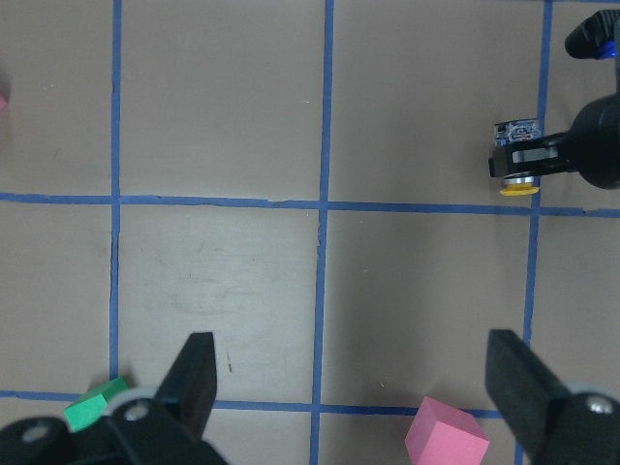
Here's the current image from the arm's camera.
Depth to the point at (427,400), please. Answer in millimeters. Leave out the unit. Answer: 519
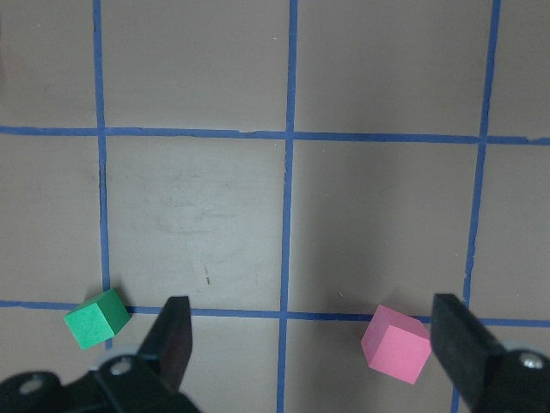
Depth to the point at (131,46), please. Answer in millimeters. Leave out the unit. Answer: 491
